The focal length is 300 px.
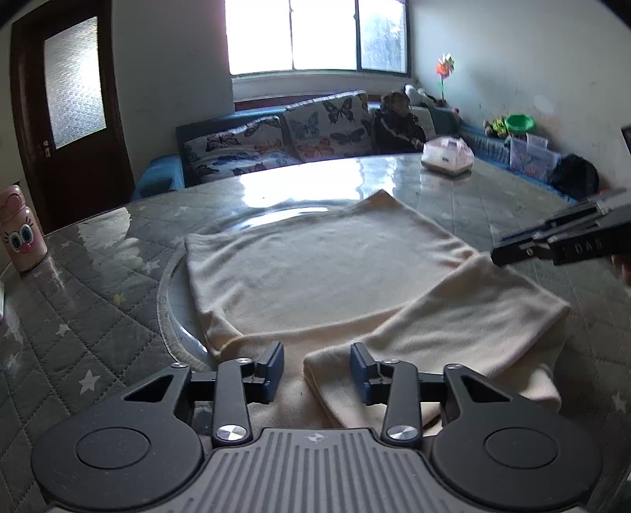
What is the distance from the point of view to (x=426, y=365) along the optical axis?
16.3 cm

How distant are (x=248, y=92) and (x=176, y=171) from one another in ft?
4.605

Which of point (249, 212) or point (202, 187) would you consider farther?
point (202, 187)

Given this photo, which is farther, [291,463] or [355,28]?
[355,28]

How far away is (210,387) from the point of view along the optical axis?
0.089 m

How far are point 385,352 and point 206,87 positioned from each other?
2.011m

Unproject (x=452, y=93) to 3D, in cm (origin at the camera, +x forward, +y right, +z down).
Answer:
(219.9, 131.0, -178.2)

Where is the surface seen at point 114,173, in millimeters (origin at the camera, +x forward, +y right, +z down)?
(1617, -1434, -736)

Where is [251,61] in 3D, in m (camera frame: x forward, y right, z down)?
(2.055, -0.595, -1.935)

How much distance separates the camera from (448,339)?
0.176 m

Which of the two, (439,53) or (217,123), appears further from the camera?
(439,53)

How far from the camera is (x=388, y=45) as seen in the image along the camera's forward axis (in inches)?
93.30

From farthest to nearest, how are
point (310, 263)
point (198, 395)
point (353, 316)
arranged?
point (310, 263) > point (353, 316) > point (198, 395)

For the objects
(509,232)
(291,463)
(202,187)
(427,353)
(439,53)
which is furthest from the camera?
(439,53)

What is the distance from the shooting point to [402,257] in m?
0.295

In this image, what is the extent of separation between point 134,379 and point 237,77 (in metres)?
2.634

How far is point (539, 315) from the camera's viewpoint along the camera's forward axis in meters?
0.169

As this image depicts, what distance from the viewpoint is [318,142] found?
1.743 m

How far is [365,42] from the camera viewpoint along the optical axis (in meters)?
2.285

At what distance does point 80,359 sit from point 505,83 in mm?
2822

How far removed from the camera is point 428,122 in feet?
6.335

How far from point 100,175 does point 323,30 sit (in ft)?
7.777
